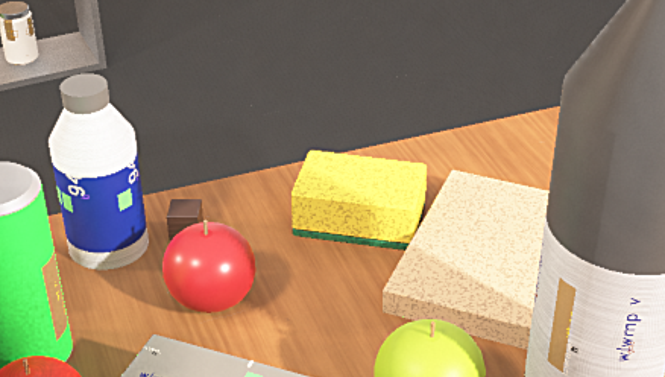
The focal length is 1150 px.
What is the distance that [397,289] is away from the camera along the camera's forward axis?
757mm

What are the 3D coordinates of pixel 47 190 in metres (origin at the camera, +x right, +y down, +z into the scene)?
(-0.602, 0.005, 2.454)

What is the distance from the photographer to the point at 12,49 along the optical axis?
111.43 inches

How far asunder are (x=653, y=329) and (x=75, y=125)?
39.1cm

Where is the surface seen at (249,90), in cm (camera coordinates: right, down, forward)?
(-19.9, -23.6, 279.1)

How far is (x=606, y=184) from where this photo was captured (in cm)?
53.6

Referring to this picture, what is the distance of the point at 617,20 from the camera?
20.72 inches

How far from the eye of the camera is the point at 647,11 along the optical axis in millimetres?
510

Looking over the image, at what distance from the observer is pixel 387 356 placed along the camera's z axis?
0.662 metres

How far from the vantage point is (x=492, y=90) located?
278.8cm

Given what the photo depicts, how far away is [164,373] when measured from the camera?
26.34 inches

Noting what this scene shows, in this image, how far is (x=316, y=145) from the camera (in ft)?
8.507

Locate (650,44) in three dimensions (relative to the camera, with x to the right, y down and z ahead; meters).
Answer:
(0.142, -0.064, 0.510)
